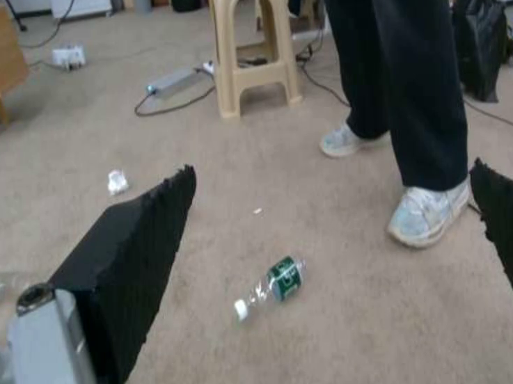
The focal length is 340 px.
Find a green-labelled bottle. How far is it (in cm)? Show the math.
Position in the image: (271, 286)
Edge pixels: (261, 279), (279, 301)
Span in the image = √((279 - 261)² + (301 - 279)²) = 28 px
Physical span ≈ 6.6 cm
Depth = focal length · physical span / span in the image = 340 · 6.6 / 28 = 80.1 cm
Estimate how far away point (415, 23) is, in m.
0.751
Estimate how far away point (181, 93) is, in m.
1.785
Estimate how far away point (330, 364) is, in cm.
65.5
